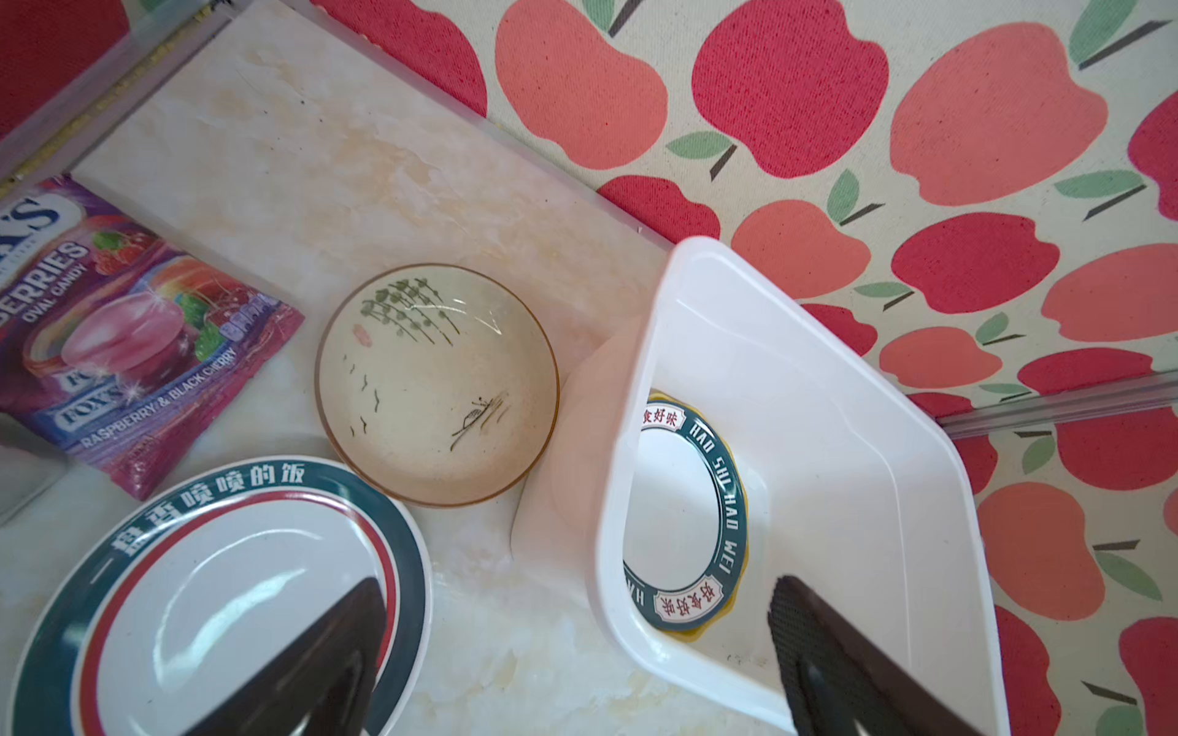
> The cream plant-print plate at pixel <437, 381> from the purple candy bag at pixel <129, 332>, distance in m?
about 0.172 m
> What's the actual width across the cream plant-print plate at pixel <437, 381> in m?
about 0.177 m
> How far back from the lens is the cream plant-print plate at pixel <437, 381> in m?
about 0.328 m
